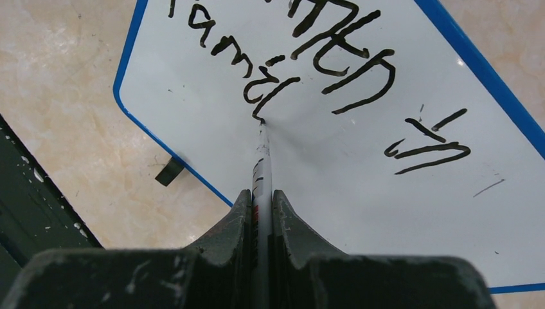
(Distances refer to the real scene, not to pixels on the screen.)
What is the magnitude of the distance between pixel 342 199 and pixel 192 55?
0.14m

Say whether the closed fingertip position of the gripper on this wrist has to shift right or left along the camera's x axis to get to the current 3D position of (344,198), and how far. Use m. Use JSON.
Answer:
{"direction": "right", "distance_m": 0.054}

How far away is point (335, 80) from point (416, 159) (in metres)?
0.06

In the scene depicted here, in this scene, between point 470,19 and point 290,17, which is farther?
point 470,19

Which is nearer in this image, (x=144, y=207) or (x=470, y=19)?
(x=144, y=207)

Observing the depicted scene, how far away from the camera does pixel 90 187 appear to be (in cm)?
26.3

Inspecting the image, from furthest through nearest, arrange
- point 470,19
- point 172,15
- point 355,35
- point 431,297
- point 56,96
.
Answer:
point 470,19 > point 56,96 > point 172,15 > point 355,35 > point 431,297

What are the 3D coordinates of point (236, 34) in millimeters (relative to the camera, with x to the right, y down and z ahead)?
(-20, -66, 150)

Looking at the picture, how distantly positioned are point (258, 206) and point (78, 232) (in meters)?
0.24

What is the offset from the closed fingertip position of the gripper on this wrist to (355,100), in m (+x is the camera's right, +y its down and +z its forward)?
(0.047, -0.050, -0.004)

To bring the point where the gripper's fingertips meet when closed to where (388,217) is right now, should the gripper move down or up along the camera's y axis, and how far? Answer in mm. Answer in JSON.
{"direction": "down", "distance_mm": 21}

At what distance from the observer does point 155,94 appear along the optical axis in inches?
8.14

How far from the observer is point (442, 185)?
0.15 m

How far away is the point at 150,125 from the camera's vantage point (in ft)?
0.76

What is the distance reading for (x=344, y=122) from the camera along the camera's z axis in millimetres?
156

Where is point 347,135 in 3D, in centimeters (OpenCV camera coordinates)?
(4.3, -1.2, 16.0)

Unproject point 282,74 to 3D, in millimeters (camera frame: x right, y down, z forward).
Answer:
(5, -45, 153)

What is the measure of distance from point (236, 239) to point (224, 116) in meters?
0.13

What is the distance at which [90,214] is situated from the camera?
26.6cm

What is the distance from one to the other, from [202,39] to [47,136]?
0.20 meters

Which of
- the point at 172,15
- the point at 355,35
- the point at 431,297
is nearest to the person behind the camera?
the point at 431,297

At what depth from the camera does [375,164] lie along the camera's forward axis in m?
0.16

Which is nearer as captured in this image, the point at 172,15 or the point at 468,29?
the point at 172,15

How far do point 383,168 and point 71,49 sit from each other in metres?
0.28

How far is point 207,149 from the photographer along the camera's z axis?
0.726 feet

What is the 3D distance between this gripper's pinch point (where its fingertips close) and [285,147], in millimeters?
47

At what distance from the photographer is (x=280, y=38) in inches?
5.56
